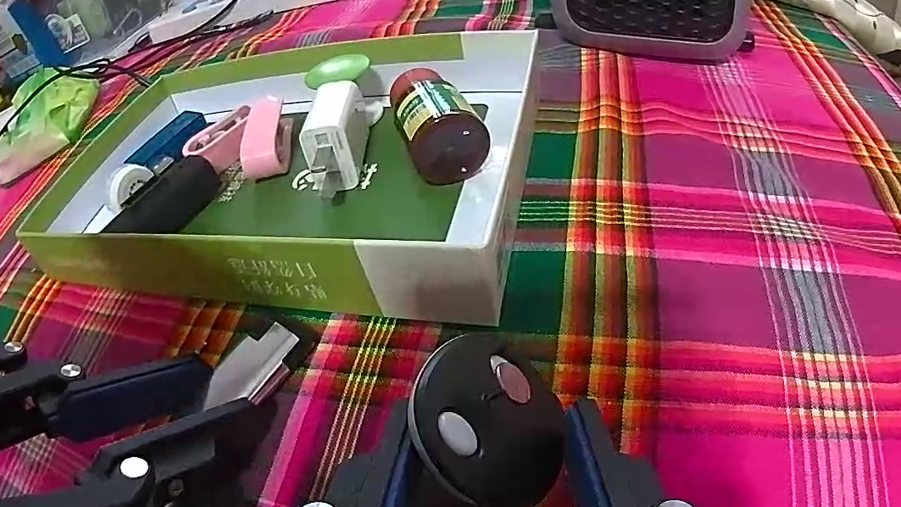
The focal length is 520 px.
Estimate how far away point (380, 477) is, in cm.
8.9
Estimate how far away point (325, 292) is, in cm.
16.2
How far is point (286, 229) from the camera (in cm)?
20.2
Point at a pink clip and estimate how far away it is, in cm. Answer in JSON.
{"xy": [269, 130], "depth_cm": 21.6}
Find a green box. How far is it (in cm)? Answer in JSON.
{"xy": [409, 248], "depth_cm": 13.8}
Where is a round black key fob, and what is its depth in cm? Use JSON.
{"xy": [485, 420], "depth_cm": 10.8}
